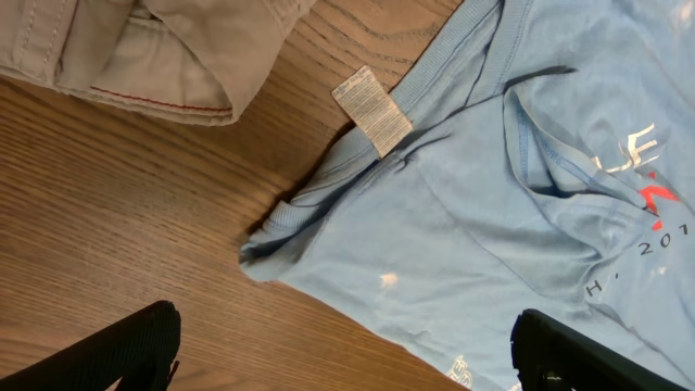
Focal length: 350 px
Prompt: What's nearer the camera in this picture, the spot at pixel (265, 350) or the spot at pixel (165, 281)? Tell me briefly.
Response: The spot at pixel (165, 281) is closer.

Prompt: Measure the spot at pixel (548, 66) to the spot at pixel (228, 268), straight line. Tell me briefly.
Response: Around 24.1 cm, point to point.

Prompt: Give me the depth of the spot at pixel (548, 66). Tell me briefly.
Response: I'd say 21.7 cm.

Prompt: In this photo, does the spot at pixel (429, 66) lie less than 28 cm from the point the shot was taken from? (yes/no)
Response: yes

